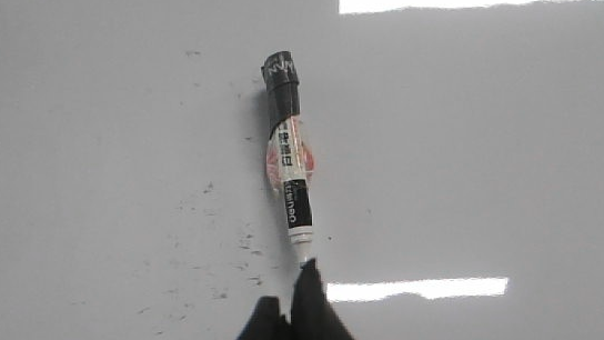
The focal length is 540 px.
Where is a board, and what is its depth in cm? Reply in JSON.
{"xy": [72, 135], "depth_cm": 34.8}
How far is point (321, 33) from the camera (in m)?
0.36
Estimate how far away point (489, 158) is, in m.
0.35
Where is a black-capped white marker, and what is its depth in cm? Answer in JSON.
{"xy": [289, 158], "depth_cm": 32.2}
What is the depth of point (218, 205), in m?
0.34
